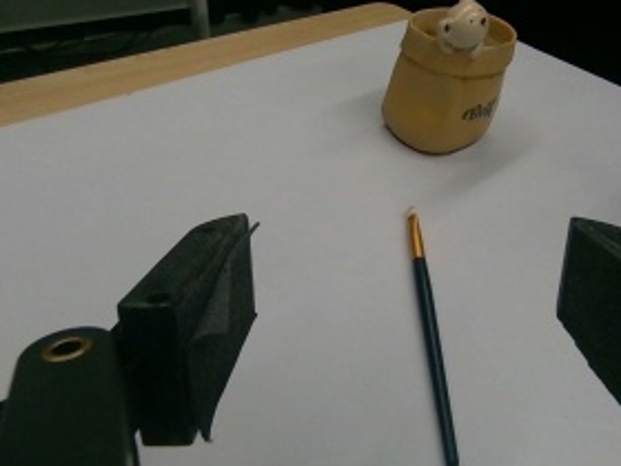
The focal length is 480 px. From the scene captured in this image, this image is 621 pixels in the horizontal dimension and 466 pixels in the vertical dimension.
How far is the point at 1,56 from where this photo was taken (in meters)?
1.849

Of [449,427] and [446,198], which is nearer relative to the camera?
[449,427]

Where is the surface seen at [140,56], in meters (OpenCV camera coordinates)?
(-0.158, -0.166, 0.467)

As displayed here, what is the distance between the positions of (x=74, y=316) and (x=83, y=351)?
7.10 inches

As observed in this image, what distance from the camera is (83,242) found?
0.264 meters

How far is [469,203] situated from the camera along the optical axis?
30.4cm

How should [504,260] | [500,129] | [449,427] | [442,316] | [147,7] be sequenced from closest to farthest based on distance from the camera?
[449,427] < [442,316] < [504,260] < [500,129] < [147,7]

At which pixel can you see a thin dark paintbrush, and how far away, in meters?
(431, 338), 0.223 meters

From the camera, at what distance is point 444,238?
0.279m

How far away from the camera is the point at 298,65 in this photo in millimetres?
429

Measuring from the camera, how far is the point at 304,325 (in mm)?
232

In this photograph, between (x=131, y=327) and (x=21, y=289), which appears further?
(x=21, y=289)

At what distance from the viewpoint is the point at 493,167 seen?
0.333 metres

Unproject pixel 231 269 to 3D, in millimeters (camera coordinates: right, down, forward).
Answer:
(-14, 6, 88)

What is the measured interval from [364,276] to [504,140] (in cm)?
18.5

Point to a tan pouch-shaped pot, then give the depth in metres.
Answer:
(449, 85), 0.302 metres

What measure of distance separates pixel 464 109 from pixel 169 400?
11.45 inches

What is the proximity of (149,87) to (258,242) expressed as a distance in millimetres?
189

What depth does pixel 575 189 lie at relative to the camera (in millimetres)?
320
